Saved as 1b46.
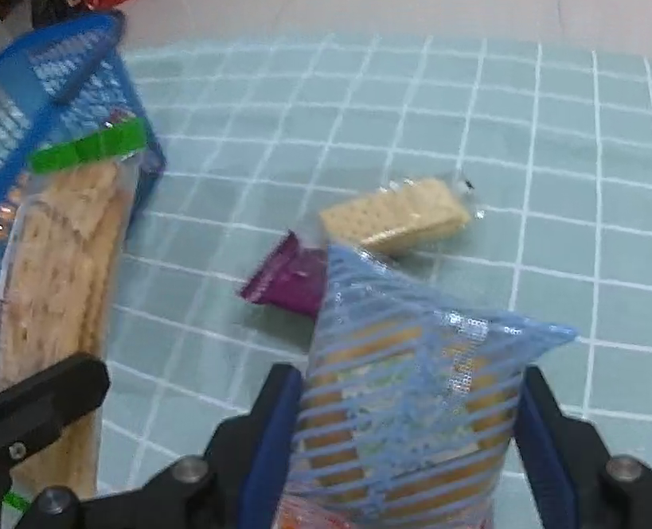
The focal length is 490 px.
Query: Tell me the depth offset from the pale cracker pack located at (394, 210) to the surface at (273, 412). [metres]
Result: -0.178 metres
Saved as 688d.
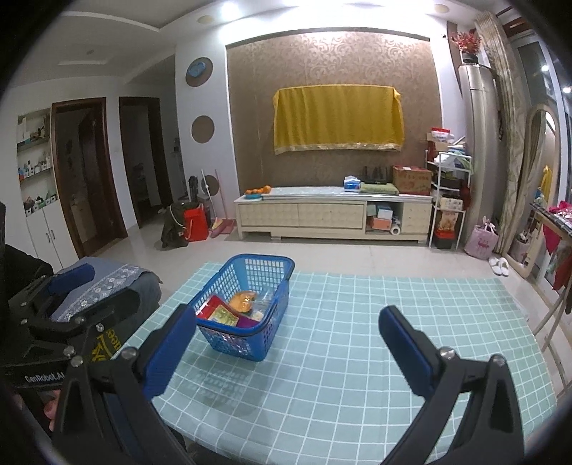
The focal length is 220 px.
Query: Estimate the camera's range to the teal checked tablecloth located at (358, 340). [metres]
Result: 0.441 metres
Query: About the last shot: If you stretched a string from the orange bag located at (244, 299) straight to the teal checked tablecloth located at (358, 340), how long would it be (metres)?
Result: 0.297 metres
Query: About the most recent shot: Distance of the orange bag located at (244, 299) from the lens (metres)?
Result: 0.541 metres
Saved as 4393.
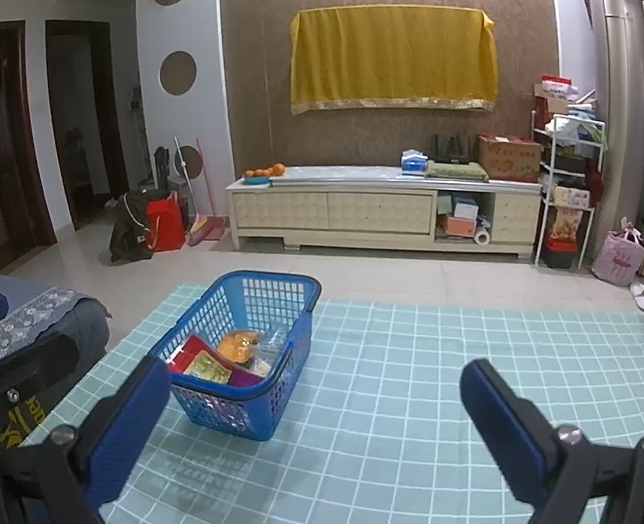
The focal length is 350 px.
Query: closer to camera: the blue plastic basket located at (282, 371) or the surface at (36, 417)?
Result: the blue plastic basket located at (282, 371)
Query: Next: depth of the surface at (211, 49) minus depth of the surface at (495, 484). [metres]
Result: 1.489 metres
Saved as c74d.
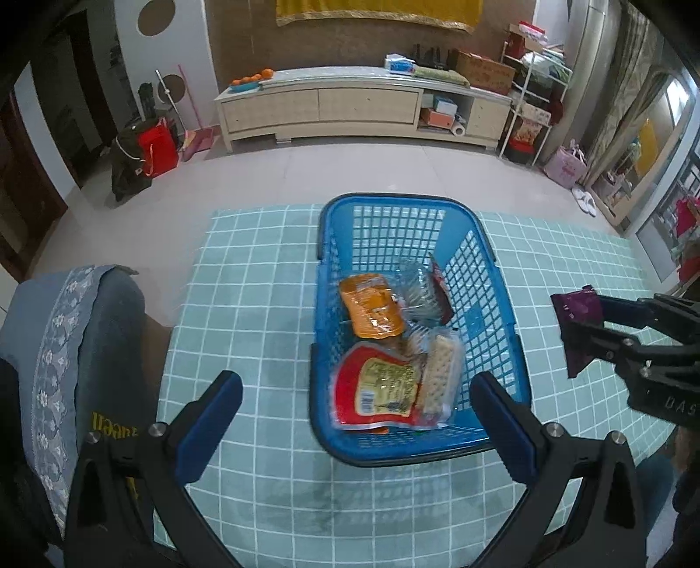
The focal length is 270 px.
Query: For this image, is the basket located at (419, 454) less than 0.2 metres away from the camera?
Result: yes
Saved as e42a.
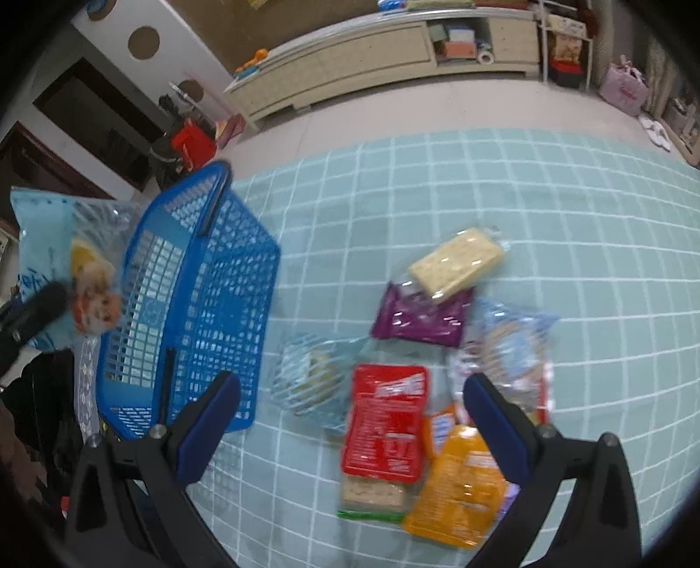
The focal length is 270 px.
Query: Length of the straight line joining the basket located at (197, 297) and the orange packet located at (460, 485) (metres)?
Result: 0.237 metres
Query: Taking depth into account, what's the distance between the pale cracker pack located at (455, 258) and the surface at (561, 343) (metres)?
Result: 0.119 metres
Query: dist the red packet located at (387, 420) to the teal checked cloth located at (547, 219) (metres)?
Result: 0.237 metres
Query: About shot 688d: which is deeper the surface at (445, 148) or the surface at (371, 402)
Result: the surface at (445, 148)
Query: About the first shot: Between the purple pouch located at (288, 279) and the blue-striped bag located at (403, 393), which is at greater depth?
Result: the purple pouch
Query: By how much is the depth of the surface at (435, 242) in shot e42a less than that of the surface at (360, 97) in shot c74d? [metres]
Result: 0.901 metres
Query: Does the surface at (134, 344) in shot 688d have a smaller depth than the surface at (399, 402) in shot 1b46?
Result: no
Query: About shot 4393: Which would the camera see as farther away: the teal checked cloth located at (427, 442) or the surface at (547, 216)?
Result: the surface at (547, 216)
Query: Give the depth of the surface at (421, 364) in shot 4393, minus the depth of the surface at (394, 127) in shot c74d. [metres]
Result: -0.776 metres
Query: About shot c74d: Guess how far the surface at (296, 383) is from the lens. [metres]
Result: 0.301 metres
